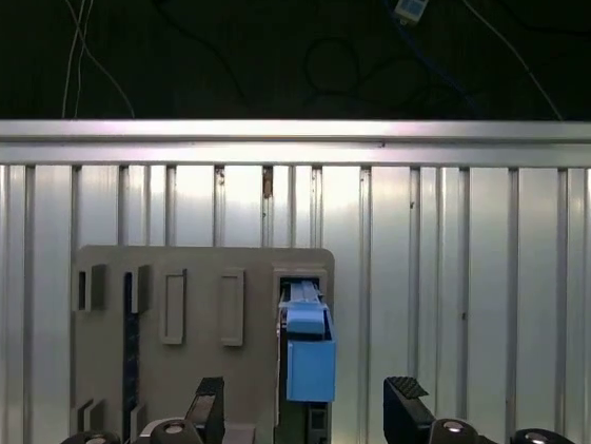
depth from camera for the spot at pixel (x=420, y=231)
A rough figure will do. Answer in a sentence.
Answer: The spot at pixel (x=420, y=231) lies at roughly 14 inches from the camera.
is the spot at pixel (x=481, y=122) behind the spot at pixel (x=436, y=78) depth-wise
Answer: no
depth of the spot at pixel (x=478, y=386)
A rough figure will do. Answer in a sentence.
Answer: Measured from the camera, the spot at pixel (x=478, y=386) is 13 inches away.
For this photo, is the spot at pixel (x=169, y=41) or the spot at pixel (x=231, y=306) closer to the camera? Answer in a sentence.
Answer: Between the spot at pixel (x=169, y=41) and the spot at pixel (x=231, y=306), the one closer to the camera is the spot at pixel (x=231, y=306).
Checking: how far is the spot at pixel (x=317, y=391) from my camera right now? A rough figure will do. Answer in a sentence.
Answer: The estimated depth of the spot at pixel (x=317, y=391) from the camera is 7 inches.
